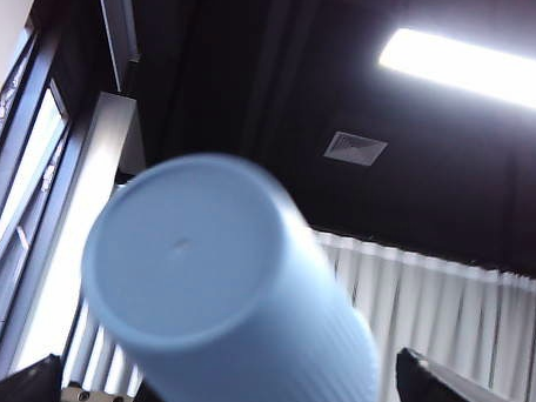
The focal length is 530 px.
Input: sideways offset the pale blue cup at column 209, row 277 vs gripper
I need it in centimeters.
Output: Left by 0.4 cm
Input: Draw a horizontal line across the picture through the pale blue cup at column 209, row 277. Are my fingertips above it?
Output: No
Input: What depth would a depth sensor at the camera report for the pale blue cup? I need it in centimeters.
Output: 12.0 cm
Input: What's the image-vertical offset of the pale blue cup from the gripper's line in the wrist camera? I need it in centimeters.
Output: Up by 2.6 cm
